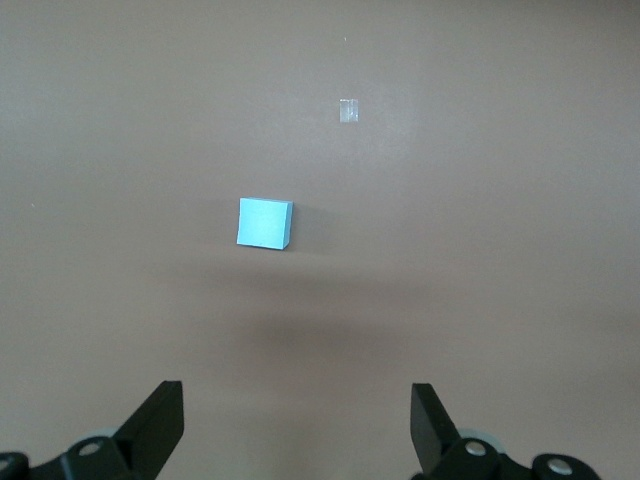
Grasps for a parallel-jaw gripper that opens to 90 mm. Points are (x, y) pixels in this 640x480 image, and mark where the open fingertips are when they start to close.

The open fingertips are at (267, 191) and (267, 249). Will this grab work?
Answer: Yes

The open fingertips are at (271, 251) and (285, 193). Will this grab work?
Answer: Yes

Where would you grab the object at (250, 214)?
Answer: [[236, 217], [297, 225]]

